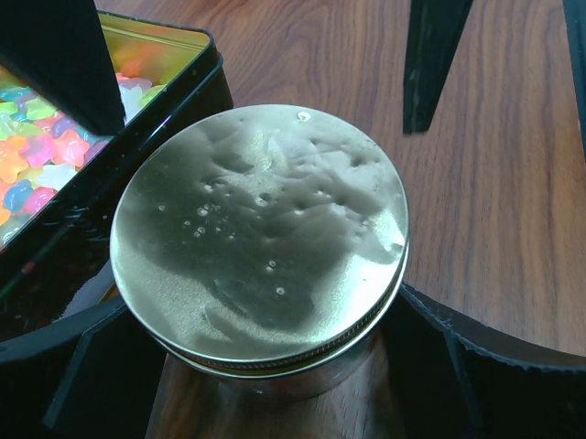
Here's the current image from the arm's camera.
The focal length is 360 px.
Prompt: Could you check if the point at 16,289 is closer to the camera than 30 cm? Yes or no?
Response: Yes.

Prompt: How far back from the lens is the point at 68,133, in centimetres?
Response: 21 cm.

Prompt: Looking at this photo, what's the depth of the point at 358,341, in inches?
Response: 3 in.

